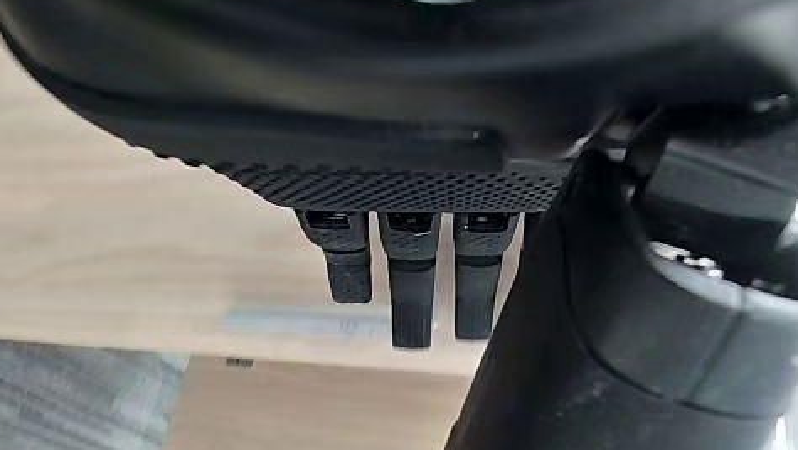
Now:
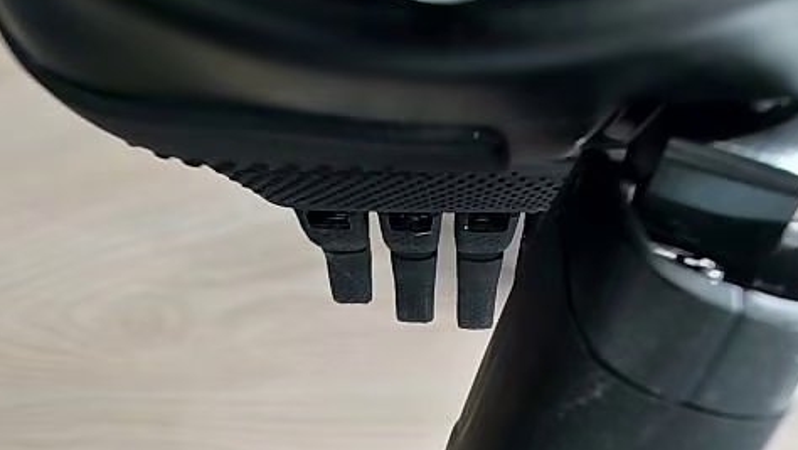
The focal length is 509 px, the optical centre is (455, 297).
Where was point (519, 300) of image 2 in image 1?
on the gripper
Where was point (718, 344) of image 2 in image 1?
on the gripper
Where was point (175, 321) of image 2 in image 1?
out of view
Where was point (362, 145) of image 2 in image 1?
on the gripper
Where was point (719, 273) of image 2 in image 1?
on the gripper
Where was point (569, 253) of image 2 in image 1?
on the gripper
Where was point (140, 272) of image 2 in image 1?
out of view
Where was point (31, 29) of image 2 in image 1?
on the gripper
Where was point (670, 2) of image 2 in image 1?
on the gripper
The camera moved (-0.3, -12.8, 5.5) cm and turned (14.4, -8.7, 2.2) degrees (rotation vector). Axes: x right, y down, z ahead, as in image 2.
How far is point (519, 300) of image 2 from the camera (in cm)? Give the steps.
Match in image 1: it moves with the camera, so can't triangulate
Depth ≈ 6.6 cm
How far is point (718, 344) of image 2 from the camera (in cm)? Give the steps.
Match in image 1: it moves with the camera, so can't triangulate
Depth ≈ 5.2 cm
